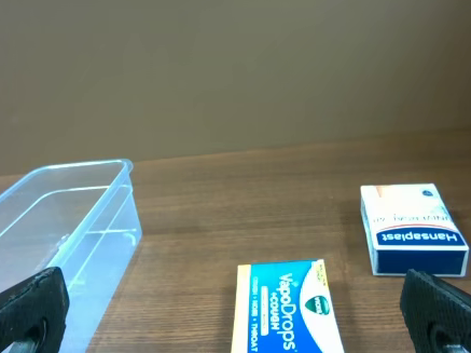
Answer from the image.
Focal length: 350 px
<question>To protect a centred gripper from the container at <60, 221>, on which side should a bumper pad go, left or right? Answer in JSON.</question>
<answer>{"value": "left"}</answer>
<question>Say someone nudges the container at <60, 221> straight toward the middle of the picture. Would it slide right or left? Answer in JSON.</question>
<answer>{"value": "right"}</answer>
